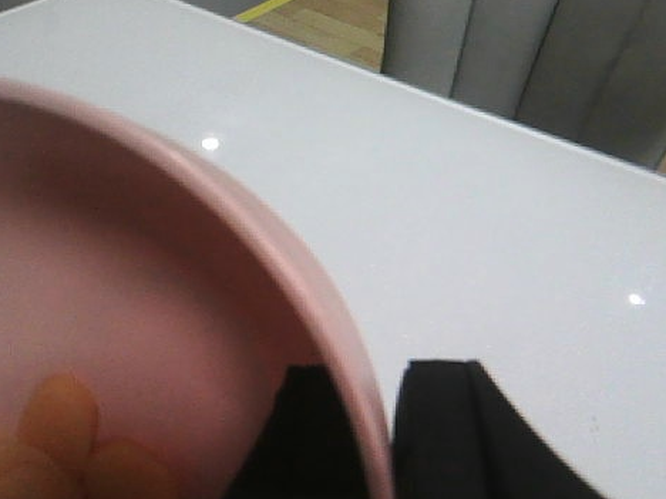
The depth of the surface at (269, 107) is 61cm.
Of the surface at (466, 67) and the surface at (476, 397), nearest the camera position is the surface at (476, 397).
The camera is separated from the surface at (172, 172) by 9cm.
Of the surface at (400, 441) and the surface at (552, 276), the one in front from the camera's view is the surface at (400, 441).
Looking through the camera, the surface at (611, 313) is about 47cm away.
The Euclidean distance from the surface at (466, 67) to the surface at (611, 313) measures 72cm.
